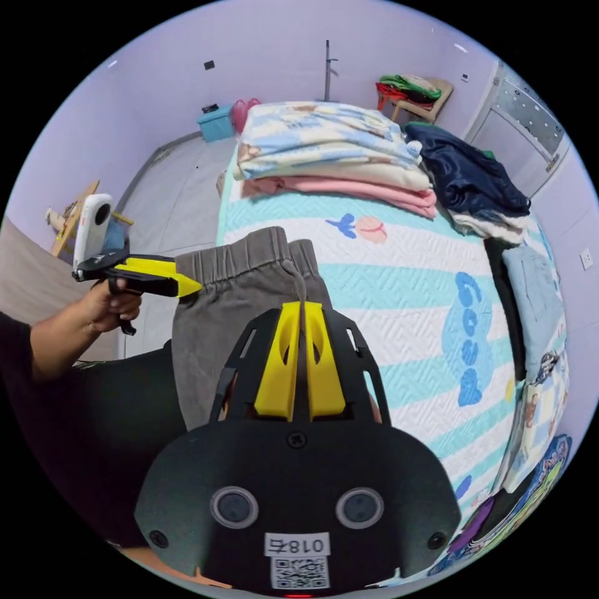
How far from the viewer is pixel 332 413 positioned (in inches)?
2.33

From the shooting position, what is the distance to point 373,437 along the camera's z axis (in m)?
0.044

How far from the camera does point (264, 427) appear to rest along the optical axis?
48 mm

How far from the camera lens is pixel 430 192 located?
0.941 ft
